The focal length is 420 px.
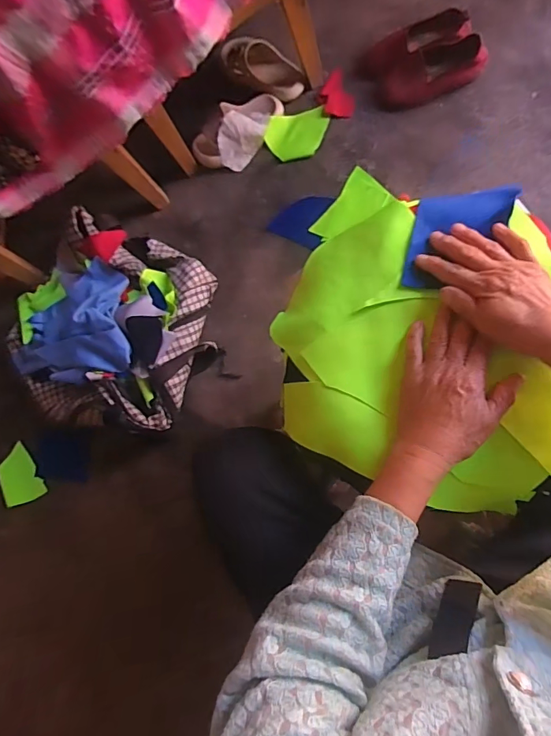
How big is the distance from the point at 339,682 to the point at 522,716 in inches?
4.91

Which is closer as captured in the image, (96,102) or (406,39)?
(96,102)

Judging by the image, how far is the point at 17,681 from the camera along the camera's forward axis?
3.604 feet

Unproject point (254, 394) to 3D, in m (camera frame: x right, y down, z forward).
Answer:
(-0.039, 0.072, 1.004)

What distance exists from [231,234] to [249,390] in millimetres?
368

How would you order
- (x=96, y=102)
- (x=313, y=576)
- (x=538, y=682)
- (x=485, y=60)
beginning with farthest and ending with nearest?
(x=485, y=60)
(x=96, y=102)
(x=313, y=576)
(x=538, y=682)

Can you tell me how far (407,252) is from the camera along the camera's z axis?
0.446 m

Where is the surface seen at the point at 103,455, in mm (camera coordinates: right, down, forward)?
(-395, 219, 1058)

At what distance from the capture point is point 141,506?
1.094 m

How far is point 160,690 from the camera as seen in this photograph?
1065 mm

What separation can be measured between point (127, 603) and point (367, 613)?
1.004 m

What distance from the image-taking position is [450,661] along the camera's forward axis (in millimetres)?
272

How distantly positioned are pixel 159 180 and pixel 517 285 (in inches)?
36.07

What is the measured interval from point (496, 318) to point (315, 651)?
0.320 metres

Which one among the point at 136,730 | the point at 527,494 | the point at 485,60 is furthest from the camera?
the point at 136,730

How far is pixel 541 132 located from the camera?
0.900m

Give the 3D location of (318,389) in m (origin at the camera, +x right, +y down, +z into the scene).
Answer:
(0.050, 0.027, 0.448)

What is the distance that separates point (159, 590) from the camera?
3.647ft

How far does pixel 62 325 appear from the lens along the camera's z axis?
1015 millimetres

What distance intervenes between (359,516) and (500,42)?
1.144 meters

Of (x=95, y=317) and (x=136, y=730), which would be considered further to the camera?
(x=136, y=730)

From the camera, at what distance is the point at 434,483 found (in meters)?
0.348

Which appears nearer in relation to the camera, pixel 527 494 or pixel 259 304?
pixel 527 494
